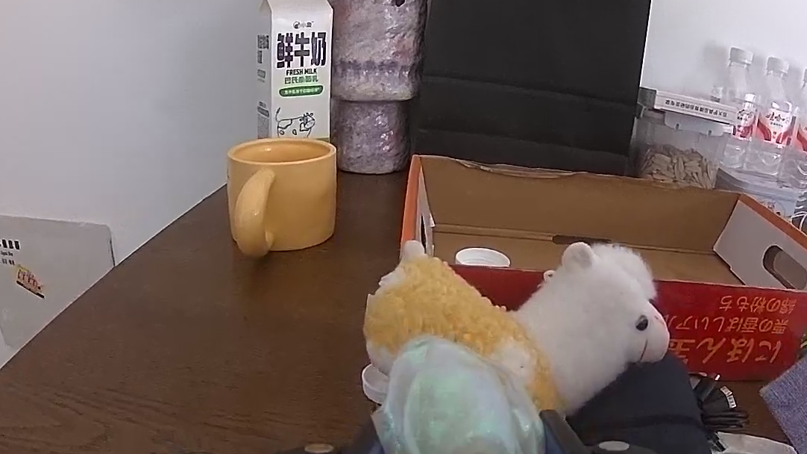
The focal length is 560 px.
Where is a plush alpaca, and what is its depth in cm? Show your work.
Location: (589, 322)
Opposite edges: (365, 326), (667, 328)
Apparent size = √((667 − 365)² + (328 − 326)²) = 302 px
True size ≈ 13.7 cm
Depth = focal length × true size / apparent size = 560 × 13.7 / 302 = 25.4 cm
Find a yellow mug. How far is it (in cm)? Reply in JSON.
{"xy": [278, 180], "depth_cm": 41.5}
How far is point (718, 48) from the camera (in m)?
0.68
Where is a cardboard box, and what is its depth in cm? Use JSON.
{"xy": [751, 291], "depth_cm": 30.0}
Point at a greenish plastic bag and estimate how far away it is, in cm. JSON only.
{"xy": [456, 423], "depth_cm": 12.8}
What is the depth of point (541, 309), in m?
0.24
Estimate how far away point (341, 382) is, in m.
0.30
